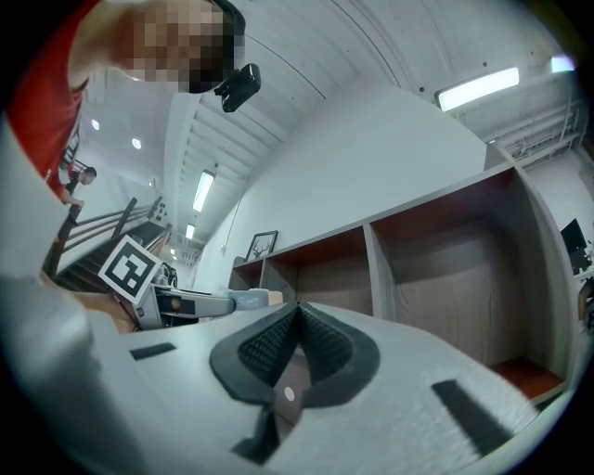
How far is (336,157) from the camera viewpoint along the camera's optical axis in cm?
60.6

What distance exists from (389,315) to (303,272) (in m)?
0.315

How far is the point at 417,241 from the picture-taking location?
23.8cm

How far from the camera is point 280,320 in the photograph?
0.277 feet

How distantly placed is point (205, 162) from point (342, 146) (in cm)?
228.4

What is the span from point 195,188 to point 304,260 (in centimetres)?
310.3

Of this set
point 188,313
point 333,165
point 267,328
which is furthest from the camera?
point 333,165

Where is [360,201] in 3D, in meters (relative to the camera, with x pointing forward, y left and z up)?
(0.416, -0.199, 0.105)

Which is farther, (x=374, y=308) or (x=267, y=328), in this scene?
(x=374, y=308)

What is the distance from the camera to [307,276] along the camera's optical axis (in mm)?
443

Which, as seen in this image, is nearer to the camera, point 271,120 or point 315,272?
point 315,272

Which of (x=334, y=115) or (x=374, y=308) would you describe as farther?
(x=334, y=115)

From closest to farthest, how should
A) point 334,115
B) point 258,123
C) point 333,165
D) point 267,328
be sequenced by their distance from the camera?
point 267,328, point 333,165, point 334,115, point 258,123

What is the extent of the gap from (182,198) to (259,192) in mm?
2746

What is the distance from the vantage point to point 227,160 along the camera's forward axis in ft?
6.139

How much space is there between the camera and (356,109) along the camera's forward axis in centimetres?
64.5

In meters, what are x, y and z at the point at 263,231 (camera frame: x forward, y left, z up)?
(0.885, 0.223, 0.023)

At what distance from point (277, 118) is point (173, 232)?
5.030 meters

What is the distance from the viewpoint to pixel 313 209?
58.4 centimetres

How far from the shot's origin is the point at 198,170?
202.9 cm

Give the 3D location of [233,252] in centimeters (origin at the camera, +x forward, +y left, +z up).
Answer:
(124.3, 60.4, -16.7)

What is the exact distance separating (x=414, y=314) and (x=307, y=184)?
0.671 m

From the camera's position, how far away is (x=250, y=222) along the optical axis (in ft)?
3.847
